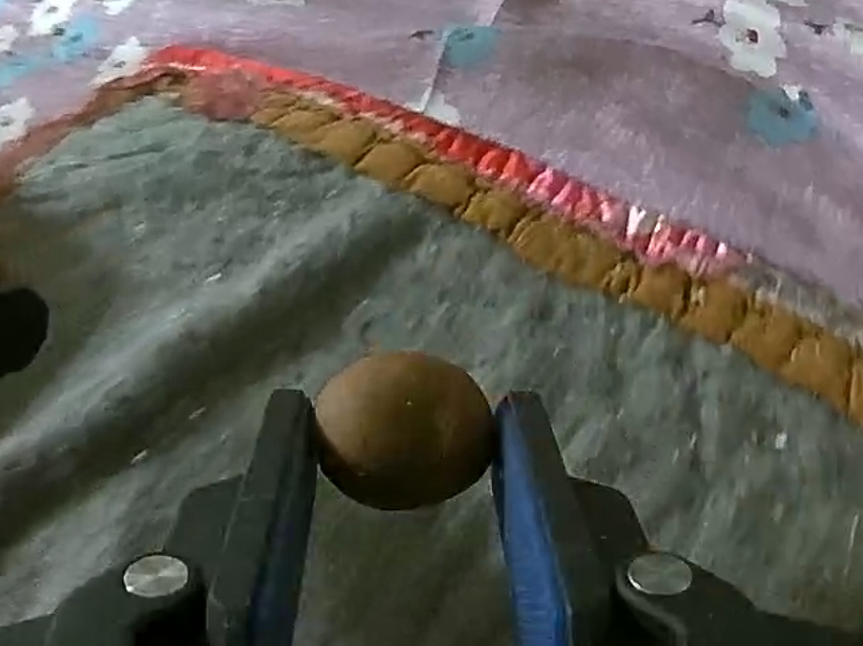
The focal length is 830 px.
Would the brown fruit near 406,421 go between two walls 0.01 m apart? Return a boolean.
=> False
